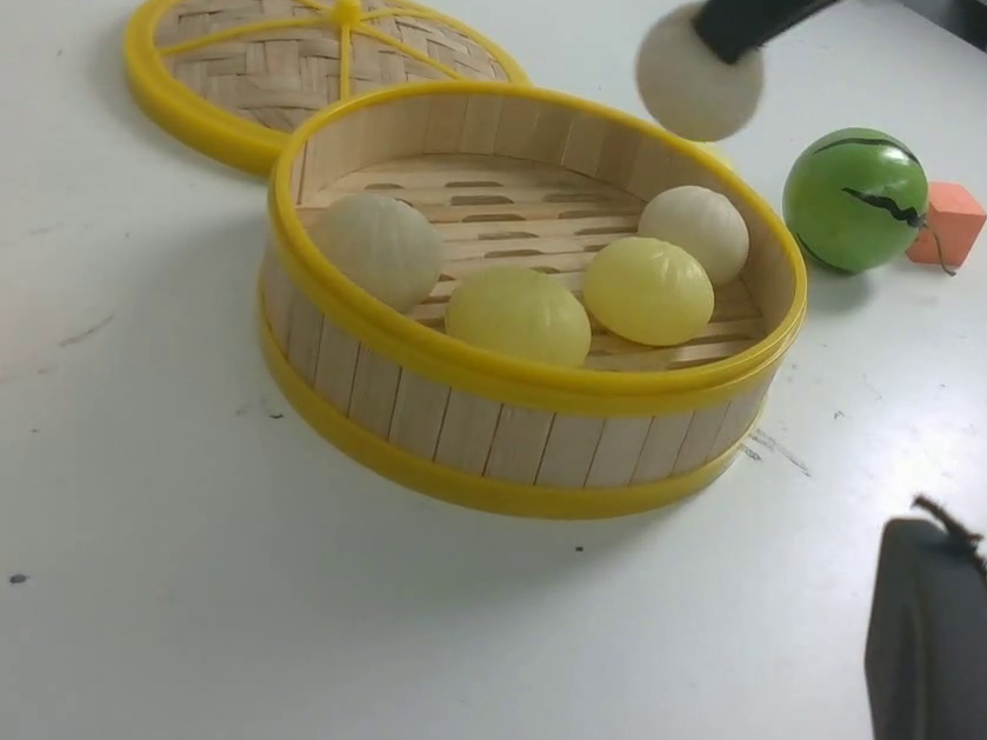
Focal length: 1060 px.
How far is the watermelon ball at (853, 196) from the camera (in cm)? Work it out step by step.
True span ≈ 7.4 cm
Edge pixels: (806, 149), (905, 248)
Span in the image = √((905 − 806)² + (248 − 149)²) = 140 px
Depth = focal length × true span / span in the image = 1060 × 7.4 / 140 = 56.0 cm
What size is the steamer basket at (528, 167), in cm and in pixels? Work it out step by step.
True span ≈ 19.2 cm
Edge pixels: (271, 228), (772, 376)
Span in the image = √((772 − 271)² + (376 − 228)²) = 522 px
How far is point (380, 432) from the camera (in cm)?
37.7
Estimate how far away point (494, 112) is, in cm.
51.7
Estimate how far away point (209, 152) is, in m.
0.518
